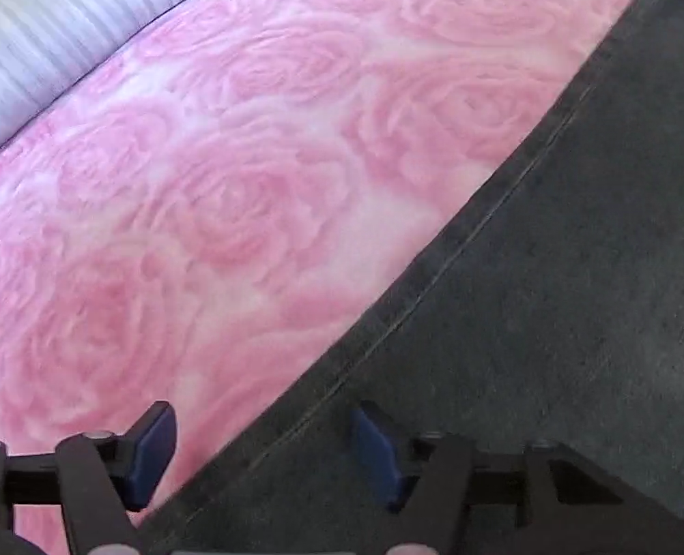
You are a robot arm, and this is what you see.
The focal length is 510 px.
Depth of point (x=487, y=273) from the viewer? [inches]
About 6.3 in.
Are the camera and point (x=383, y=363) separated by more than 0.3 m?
No
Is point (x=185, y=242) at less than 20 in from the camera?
Yes
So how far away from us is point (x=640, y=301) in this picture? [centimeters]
It's about 13.7 cm away.
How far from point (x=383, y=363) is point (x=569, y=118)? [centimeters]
I'd say 13.5 cm.
